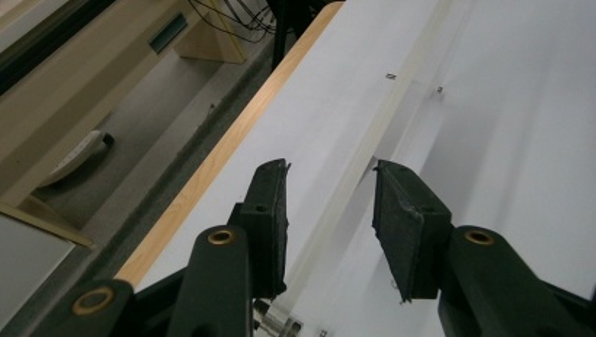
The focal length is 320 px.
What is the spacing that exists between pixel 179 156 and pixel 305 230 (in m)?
1.253

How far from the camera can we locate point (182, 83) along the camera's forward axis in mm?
1806

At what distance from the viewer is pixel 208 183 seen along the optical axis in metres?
0.460

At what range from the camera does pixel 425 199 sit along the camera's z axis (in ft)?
0.258

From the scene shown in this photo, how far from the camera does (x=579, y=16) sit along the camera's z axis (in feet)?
1.267

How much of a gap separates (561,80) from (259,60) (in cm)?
150.9

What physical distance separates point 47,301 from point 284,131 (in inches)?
52.21

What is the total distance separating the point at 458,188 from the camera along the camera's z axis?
0.318 m

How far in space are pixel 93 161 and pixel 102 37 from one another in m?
0.759

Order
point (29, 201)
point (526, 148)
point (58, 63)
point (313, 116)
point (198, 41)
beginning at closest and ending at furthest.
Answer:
1. point (526, 148)
2. point (313, 116)
3. point (58, 63)
4. point (29, 201)
5. point (198, 41)

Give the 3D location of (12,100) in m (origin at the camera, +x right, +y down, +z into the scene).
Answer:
(-0.913, -0.216, 1.007)

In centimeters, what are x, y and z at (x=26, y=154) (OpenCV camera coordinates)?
(-93.0, -4.8, 107.8)

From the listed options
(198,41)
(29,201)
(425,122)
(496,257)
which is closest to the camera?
(496,257)

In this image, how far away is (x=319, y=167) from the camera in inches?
15.32

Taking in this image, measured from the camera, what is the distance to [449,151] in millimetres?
344

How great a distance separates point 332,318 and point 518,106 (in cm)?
30.2

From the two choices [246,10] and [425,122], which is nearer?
[425,122]

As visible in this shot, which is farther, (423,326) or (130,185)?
(130,185)

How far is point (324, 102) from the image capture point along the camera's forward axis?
451mm

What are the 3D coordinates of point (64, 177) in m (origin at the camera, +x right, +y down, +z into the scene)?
(-1.230, 0.050, 1.656)

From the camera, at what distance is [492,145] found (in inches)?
13.02

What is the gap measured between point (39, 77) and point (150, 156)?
562 mm
